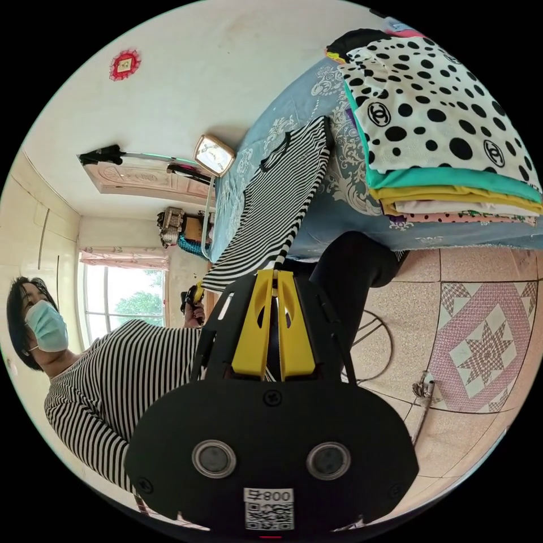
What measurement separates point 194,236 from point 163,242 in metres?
0.61

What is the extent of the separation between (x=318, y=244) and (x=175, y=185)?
2317 millimetres

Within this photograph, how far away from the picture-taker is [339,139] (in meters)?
0.33

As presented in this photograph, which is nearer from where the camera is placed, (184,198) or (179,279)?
(184,198)

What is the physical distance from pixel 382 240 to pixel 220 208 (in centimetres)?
129.2

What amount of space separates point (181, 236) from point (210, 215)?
2.067 feet

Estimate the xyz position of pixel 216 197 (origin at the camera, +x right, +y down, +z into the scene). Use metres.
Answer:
(-0.568, -0.785, 1.413)

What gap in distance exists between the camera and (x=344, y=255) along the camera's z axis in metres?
0.33

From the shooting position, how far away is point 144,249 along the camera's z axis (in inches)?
102.85

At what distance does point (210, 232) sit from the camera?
2.64 meters

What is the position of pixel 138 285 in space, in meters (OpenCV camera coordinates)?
(-2.899, 0.208, 2.701)

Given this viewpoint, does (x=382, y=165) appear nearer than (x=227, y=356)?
No

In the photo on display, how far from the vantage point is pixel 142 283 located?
2742 millimetres

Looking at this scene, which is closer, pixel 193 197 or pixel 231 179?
pixel 231 179

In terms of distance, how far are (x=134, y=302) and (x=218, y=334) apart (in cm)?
401.9

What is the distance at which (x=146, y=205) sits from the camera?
209.9cm

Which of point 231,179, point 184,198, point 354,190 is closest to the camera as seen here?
point 354,190

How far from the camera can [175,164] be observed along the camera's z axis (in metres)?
1.23

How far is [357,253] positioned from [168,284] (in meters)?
3.65

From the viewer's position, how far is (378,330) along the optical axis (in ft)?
2.41

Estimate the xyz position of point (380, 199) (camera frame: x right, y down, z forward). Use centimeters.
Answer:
(17.2, -12.2, 20.3)

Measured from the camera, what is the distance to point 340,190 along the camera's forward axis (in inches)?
13.36

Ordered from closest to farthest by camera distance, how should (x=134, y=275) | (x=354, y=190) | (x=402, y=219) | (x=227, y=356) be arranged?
(x=227, y=356)
(x=402, y=219)
(x=354, y=190)
(x=134, y=275)
